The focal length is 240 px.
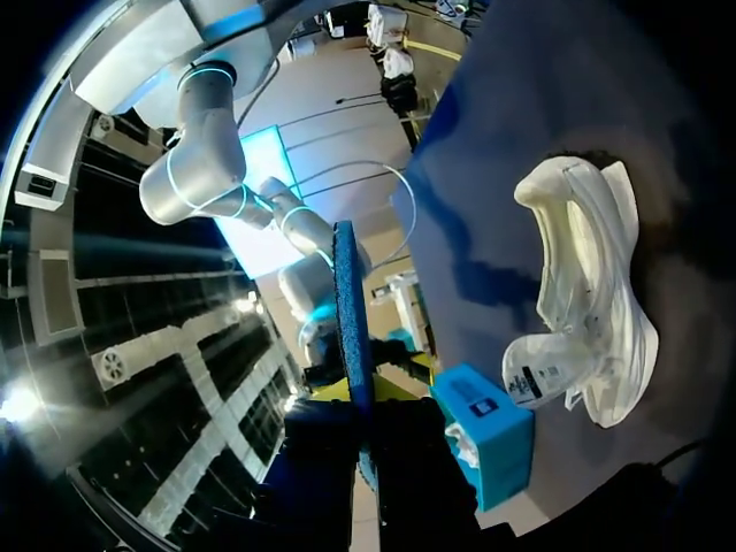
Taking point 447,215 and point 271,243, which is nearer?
point 447,215

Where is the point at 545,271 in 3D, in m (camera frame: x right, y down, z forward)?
(0.162, -0.009, 0.176)

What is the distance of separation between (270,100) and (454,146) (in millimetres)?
2367

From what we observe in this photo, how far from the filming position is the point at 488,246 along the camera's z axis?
0.413m

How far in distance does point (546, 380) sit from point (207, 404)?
501.4 centimetres

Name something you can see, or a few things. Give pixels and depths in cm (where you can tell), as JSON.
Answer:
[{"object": "insole", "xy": [352, 322], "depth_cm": 8.1}, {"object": "shoe", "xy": [589, 308]}]

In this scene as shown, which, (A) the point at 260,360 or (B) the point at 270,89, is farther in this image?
(A) the point at 260,360

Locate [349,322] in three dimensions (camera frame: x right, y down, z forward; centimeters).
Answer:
(-0.6, 1.4, 8.1)

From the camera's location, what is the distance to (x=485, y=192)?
0.360 meters

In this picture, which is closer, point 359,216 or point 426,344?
point 426,344

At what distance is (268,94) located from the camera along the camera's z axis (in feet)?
5.768

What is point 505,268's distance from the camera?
37.8 cm

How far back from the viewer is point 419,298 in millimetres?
2119

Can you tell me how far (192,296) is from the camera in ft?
13.676

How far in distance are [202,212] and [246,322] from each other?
6214 mm

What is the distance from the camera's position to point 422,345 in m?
1.977

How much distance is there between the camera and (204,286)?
463.4 centimetres

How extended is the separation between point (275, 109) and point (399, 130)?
126.0 cm
